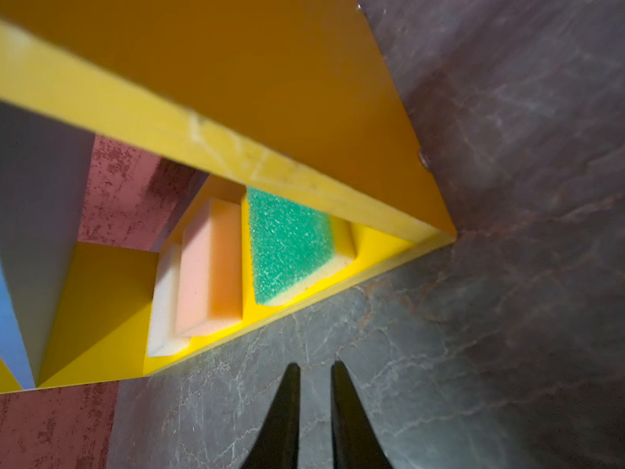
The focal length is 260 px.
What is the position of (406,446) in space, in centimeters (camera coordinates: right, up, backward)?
(3.9, -8.2, -11.1)

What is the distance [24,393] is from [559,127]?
0.920 m

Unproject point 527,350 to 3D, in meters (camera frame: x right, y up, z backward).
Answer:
(0.070, -0.035, -0.088)

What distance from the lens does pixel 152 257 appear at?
493 millimetres

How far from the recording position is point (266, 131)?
5.2 cm

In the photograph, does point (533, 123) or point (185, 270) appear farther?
point (185, 270)

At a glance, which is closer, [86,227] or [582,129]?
[582,129]

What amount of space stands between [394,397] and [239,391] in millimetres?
146

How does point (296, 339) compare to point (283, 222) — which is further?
point (296, 339)

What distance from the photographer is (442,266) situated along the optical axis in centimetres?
11.2

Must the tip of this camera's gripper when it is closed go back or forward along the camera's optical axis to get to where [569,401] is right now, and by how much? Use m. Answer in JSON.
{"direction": "back", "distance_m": 0.017}

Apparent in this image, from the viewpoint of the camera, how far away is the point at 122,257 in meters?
0.461

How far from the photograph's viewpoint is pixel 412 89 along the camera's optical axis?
0.139 metres

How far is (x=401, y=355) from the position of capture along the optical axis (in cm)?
11.9

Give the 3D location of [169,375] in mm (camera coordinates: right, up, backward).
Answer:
(-194, -178, -360)

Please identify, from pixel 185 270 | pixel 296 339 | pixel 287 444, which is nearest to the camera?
pixel 287 444

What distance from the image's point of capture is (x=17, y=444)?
1.758ft

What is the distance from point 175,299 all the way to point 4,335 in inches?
4.96

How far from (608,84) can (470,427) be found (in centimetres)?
11.6

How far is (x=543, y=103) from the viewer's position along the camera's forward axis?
95 millimetres

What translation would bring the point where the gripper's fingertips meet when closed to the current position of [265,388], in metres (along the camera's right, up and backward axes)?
(-0.032, -0.055, -0.096)

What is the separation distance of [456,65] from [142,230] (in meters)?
0.702

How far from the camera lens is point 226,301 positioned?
0.670 ft

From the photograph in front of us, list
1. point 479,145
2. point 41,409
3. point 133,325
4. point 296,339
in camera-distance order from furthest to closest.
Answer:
point 41,409
point 133,325
point 296,339
point 479,145

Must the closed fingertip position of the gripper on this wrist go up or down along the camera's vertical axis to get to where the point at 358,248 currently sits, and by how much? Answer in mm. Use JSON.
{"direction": "up", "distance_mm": 42}

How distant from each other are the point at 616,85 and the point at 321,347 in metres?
0.158

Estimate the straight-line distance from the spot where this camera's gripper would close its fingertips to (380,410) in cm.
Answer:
5.0
